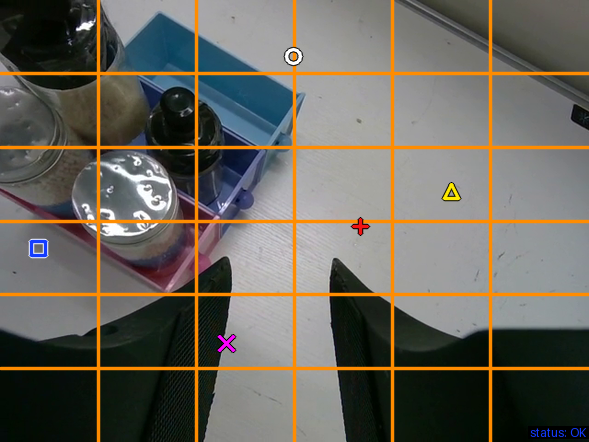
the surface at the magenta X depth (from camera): 34.3 cm
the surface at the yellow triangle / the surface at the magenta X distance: 31.5 cm
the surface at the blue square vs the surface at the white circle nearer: the surface at the blue square
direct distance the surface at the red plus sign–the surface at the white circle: 23.3 cm
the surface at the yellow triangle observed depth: 44.0 cm
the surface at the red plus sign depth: 40.4 cm
